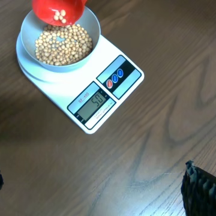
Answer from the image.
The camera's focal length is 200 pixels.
1. What depth would a depth sensor at the camera report for the display seen at (93, 103)? Tell me briefly.
It's roughly 333 mm from the lens.
2. Tell me the distance from the viewpoint to the scale seen at (57, 84). Tell me briefly.
327 mm, roughly.
3. In the actual world, point (133, 51) is how far from point (82, 145)? Tell me briefly.
Around 210 mm.
4. What's the distance between point (213, 64) and the display seen at (93, 103)? Tell me briefly.
I get 262 mm.
5. Estimate, in the real 3D scene, the distance from point (56, 184) to the scale seen at (57, 84). Tell me briefly.
approx 165 mm
